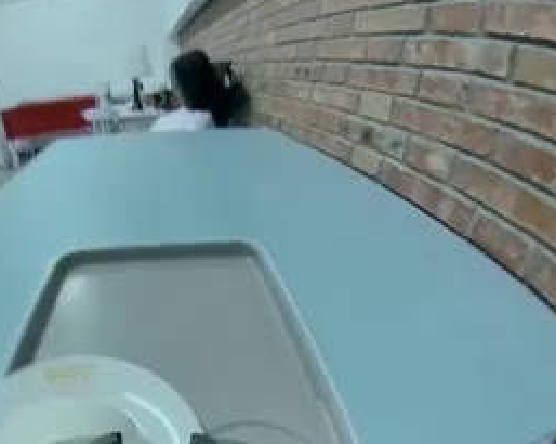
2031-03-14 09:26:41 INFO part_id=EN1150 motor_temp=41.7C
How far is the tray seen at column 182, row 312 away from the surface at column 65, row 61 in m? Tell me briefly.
My estimate is 4.631 m.
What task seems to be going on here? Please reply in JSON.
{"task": "handling a white dish on a tray", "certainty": "low"}
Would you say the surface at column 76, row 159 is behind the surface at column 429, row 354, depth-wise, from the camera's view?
Yes
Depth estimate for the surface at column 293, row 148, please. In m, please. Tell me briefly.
Around 1.003 m.
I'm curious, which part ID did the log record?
EN1150
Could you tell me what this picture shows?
It shows a close view over a long blue table beside a brick wall, with a grey tray and a white dish in front and a dark-haired person in the background.
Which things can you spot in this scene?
I can see a white dish, a grey tray, a blue table, a brick wall, a dark-haired person, something red in the background and the tips of a gripper.
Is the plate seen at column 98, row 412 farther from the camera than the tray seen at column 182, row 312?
No
